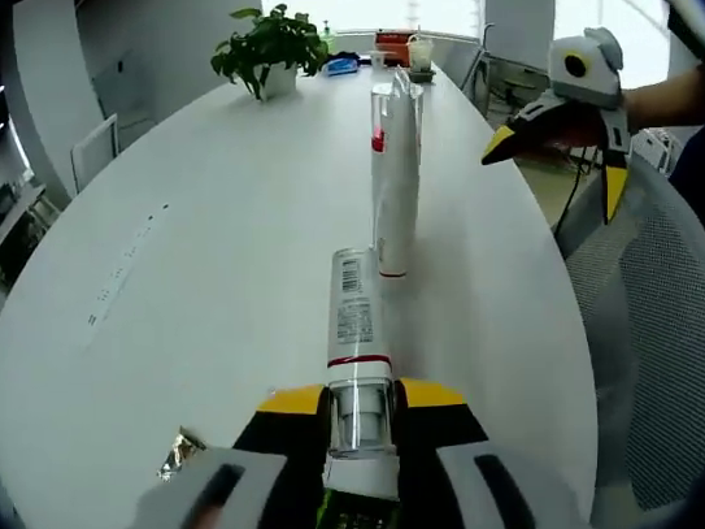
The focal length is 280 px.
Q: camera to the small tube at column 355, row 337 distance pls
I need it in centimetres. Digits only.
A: 11.8
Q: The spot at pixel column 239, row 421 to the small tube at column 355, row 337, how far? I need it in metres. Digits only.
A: 0.151
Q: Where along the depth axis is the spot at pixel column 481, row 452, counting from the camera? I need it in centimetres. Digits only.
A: 5.6
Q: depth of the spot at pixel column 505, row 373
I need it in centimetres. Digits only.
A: 19.8
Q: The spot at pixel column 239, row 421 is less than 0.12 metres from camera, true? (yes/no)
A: no
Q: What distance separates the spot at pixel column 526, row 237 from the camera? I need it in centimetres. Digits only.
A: 29.8
